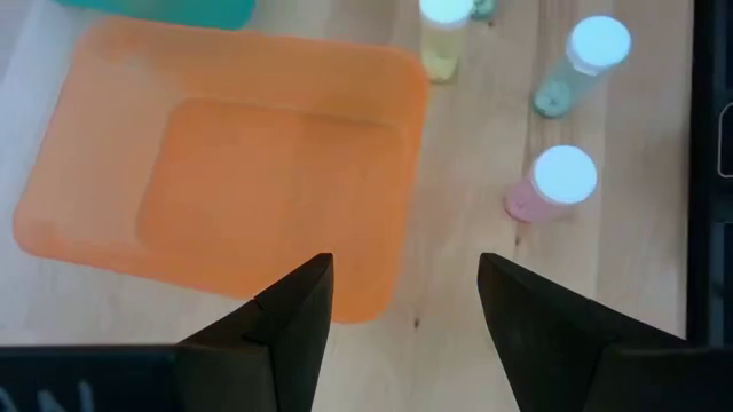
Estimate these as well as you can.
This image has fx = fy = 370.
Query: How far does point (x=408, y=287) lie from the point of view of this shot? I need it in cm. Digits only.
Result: 21.9
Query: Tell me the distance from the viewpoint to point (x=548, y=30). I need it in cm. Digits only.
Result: 24.4
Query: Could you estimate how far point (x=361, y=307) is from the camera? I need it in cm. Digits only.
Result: 21.8
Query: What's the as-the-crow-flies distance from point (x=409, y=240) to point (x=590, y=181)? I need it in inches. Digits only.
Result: 4.0
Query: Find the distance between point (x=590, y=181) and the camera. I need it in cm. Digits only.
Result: 16.0
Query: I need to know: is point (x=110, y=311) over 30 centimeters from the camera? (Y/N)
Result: N.
